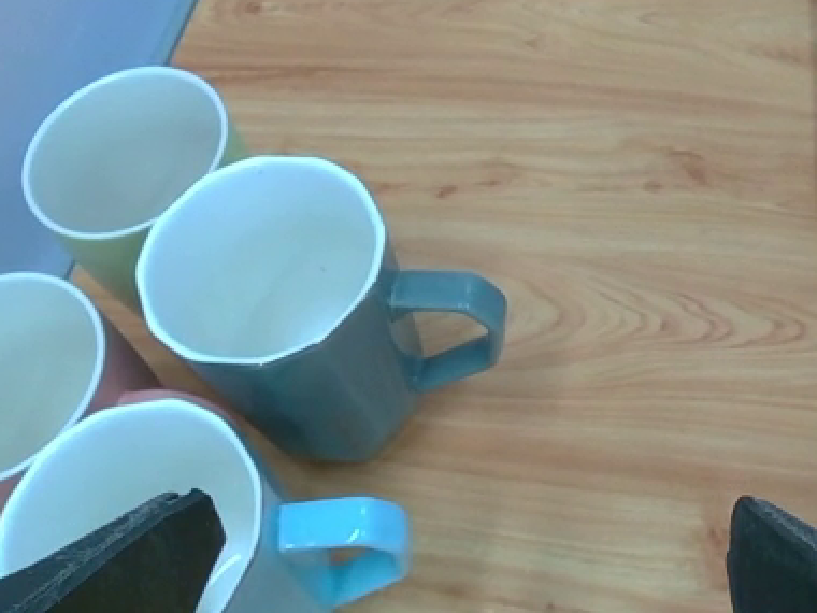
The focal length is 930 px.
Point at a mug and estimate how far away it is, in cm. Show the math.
Pixel: (282, 302)
Opposite edges: (176, 201), (422, 393)
Size in the image = sqrt((422 - 176)^2 + (393 - 201)^2) = 312 px
Real size ≈ 11.0 cm
Distance from the camera = focal length * real size / size in the image = 930 * 11.0 / 312 = 32.8 cm
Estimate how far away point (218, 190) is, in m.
0.318
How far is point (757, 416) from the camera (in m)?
0.369
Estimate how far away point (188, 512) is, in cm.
14.4
